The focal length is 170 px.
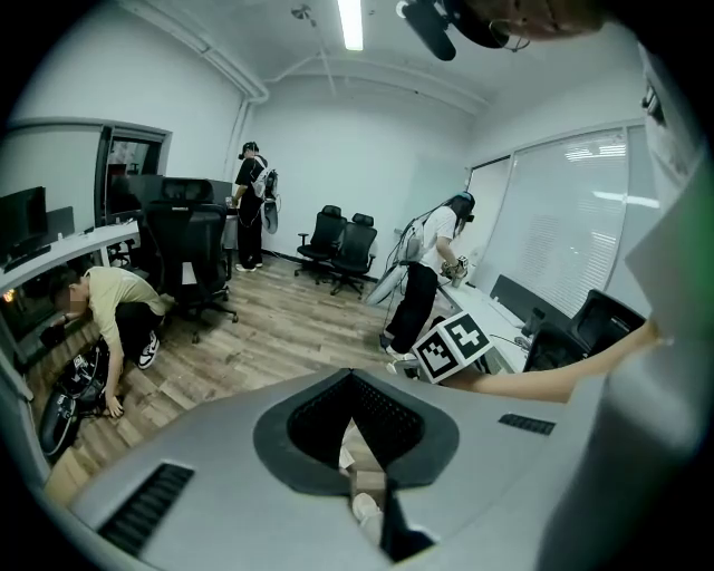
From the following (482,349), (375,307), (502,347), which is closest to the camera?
(482,349)

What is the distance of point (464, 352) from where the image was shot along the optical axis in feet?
0.585

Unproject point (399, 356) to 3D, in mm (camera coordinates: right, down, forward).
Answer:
(442, 674, 1556)

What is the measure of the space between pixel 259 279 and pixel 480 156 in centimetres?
370.4

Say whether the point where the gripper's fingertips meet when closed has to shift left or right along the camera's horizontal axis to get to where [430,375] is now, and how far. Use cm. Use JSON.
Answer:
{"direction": "right", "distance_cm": 9.7}

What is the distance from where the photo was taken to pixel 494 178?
61.24 inches

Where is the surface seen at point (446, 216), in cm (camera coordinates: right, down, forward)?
(70.5, -54.4, 114.5)

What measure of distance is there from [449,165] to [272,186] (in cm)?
274.2

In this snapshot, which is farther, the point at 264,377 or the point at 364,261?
the point at 364,261

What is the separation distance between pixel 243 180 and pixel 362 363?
243.5 centimetres

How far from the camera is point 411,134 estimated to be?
209.4 centimetres

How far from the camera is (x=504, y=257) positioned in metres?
1.326

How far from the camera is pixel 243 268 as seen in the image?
7.427ft

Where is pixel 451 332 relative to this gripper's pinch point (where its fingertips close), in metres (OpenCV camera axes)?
(0.118, 0.006, 0.089)

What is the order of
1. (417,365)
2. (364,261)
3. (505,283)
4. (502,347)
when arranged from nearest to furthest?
(417,365) < (502,347) < (505,283) < (364,261)

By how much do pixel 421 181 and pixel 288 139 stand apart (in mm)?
2346

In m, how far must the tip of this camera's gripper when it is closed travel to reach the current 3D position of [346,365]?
1.340

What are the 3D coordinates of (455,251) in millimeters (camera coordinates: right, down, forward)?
(1522, -548, 2296)

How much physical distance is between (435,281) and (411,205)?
1.820m

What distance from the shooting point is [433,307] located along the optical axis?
282.8cm

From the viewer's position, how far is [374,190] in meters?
2.510

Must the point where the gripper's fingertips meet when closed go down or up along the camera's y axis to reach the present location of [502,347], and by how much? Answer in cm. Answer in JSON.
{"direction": "down", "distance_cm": 24.1}

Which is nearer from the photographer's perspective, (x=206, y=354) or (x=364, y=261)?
(x=206, y=354)

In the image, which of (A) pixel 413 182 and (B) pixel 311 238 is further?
(B) pixel 311 238

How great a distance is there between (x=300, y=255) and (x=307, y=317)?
1.658 m

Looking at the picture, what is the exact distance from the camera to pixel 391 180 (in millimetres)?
2424

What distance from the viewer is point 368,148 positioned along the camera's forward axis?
225.2cm
